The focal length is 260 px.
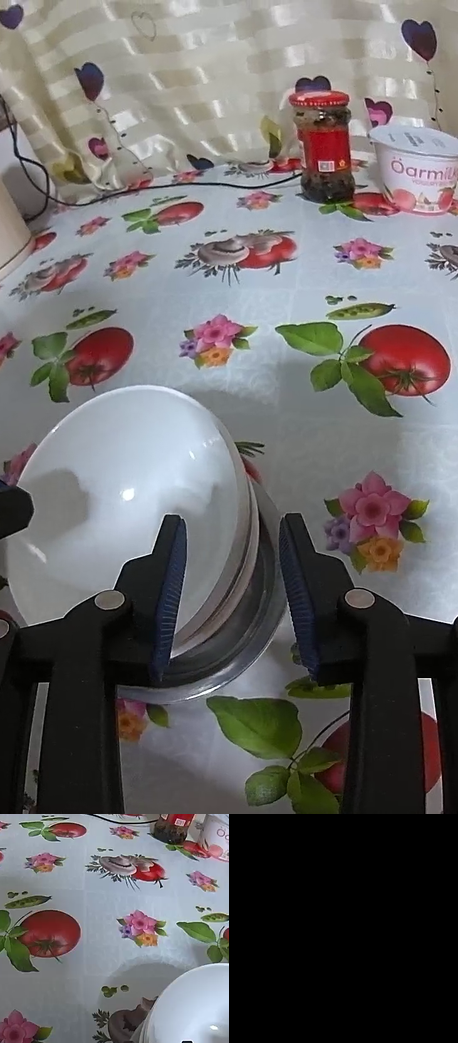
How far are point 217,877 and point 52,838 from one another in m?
0.289

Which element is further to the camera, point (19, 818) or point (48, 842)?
point (19, 818)

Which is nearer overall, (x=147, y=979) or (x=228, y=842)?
(x=147, y=979)

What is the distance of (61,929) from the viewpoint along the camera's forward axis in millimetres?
276

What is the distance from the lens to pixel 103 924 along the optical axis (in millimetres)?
291

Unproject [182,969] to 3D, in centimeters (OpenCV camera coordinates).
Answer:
(7.2, 4.3, 26.6)

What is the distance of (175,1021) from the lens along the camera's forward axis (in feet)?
0.488

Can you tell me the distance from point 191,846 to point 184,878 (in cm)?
14.1

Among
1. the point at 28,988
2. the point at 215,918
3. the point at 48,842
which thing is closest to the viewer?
the point at 28,988

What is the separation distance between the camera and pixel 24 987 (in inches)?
8.76

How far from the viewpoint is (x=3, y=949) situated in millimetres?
248

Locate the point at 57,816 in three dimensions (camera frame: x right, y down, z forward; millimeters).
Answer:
(-119, -229, 482)

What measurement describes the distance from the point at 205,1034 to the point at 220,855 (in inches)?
16.00

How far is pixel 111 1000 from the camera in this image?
0.748 ft

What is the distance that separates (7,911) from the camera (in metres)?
0.283

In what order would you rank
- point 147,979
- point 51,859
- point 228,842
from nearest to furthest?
point 147,979 → point 51,859 → point 228,842

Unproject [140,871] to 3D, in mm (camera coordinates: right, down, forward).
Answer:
(36, -86, 382)

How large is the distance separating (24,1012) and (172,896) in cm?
24.4

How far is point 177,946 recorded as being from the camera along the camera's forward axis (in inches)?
11.35

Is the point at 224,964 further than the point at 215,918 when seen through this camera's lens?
No

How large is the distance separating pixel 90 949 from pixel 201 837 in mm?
359

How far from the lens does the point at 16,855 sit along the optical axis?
36.4 centimetres

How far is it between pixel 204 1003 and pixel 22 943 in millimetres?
186
